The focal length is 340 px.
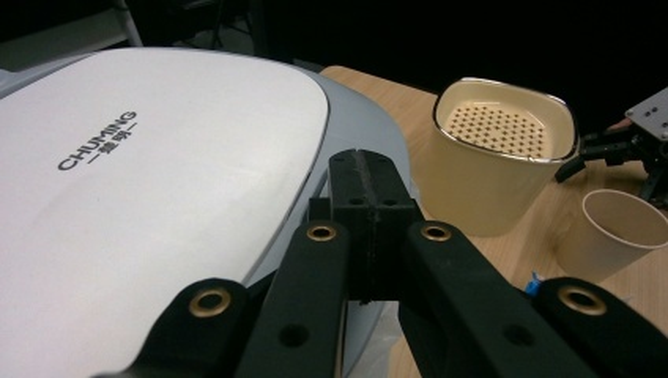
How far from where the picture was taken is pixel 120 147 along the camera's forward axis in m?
0.13

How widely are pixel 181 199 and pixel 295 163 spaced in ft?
0.13

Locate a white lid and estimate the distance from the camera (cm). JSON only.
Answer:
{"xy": [150, 196], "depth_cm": 11.3}

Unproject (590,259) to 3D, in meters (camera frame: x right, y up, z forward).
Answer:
(0.259, -0.071, 0.343)

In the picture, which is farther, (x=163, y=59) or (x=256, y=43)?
(x=256, y=43)

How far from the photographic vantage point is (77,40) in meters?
1.61

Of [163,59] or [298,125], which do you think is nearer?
[298,125]

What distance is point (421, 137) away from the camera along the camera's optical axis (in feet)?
1.80

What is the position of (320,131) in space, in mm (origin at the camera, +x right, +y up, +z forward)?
(-6, 23, 139)

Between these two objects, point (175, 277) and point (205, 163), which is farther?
point (205, 163)

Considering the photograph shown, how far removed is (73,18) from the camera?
5.371 ft

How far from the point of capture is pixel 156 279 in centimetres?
9.3

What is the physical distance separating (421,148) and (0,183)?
48.3 cm

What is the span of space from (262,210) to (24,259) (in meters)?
0.07

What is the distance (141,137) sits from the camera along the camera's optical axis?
13.4cm

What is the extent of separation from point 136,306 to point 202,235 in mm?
26

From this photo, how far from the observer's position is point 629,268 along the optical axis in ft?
1.26

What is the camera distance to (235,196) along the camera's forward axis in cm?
11.4
